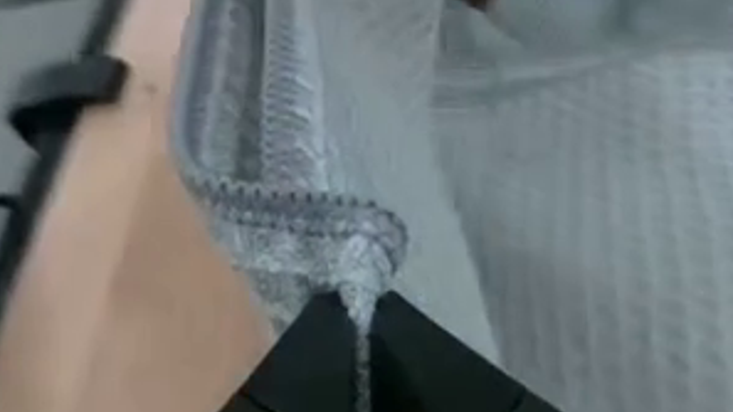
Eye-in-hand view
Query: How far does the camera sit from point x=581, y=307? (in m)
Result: 0.199 m.
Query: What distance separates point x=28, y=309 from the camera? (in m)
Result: 0.277 m.
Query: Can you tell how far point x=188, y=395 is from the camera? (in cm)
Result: 24.3 cm.
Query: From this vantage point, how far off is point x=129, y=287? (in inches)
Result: 10.7 in.
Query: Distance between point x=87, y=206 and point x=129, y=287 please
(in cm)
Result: 4.7 cm.
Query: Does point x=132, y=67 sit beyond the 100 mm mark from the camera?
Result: Yes.
